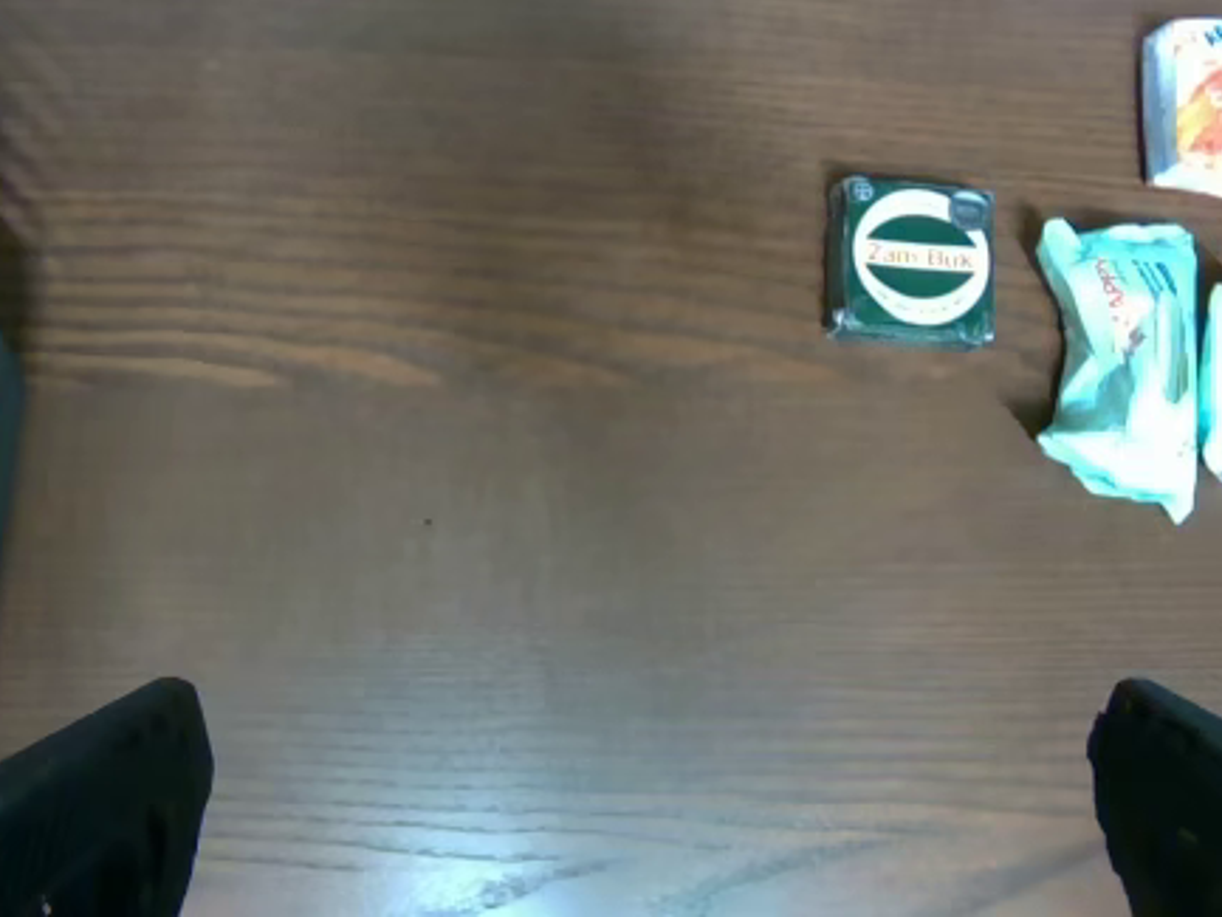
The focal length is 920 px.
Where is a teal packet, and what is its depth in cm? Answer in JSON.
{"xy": [1121, 269], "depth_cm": 36.9}
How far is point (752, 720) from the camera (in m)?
0.35
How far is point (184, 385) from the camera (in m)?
0.35
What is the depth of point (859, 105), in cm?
40.0
